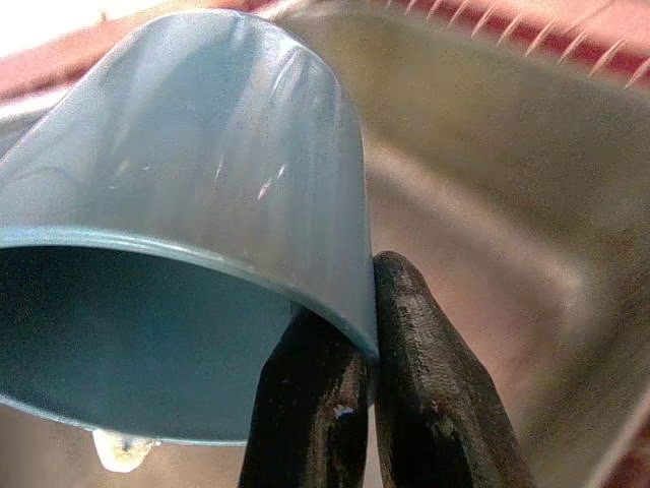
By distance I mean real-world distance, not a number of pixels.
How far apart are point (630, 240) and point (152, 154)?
12.31 inches

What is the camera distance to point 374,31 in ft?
1.073

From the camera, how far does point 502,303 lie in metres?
0.310

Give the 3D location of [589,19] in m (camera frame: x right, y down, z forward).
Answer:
(0.154, -0.130, 0.239)

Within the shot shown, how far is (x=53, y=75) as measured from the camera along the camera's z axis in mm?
262

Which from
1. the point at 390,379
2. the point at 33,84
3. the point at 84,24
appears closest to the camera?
the point at 390,379

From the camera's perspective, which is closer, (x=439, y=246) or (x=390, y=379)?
(x=390, y=379)

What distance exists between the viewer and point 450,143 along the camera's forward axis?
13.53 inches

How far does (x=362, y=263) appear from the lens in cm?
7.4

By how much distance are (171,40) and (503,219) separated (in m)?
0.302

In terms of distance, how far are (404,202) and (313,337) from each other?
1.061 ft

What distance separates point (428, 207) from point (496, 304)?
0.339ft

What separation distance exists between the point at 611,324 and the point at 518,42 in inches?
7.74

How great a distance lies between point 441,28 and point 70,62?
0.841ft

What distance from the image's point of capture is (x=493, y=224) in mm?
340

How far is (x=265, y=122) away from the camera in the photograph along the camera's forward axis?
0.256 feet

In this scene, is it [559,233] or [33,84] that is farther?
[559,233]

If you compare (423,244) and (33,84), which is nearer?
(33,84)

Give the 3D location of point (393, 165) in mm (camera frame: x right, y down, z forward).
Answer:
(62, -73, 388)

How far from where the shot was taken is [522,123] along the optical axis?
0.284 m

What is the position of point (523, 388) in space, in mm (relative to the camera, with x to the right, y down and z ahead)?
(132, 100, 274)

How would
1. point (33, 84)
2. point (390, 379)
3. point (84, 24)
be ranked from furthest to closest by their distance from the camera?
point (84, 24) > point (33, 84) > point (390, 379)

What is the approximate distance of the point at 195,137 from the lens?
2.69 inches
